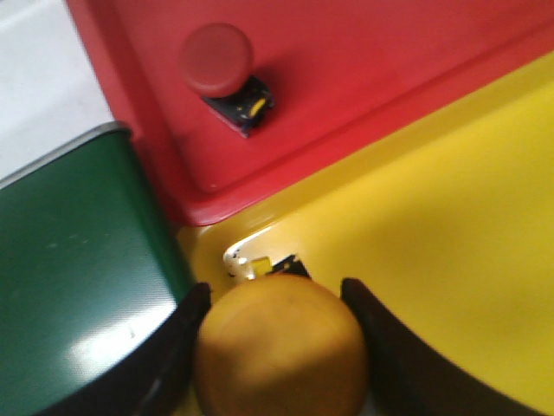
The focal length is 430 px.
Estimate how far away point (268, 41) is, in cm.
28.8
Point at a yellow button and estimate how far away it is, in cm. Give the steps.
Position in the image: (279, 342)
Edges: (197, 336), (363, 336)
Size in the image = 363 - 197 = 166 px
Physical size ≈ 3.4 cm
Depth = focal length · physical size / size in the image = 430 · 3.4 / 166 = 8.8 cm
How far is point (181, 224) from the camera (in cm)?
24.5
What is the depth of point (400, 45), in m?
0.28
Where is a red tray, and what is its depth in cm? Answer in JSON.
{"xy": [363, 60], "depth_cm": 27.9}
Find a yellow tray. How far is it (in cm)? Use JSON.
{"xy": [451, 216], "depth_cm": 26.1}
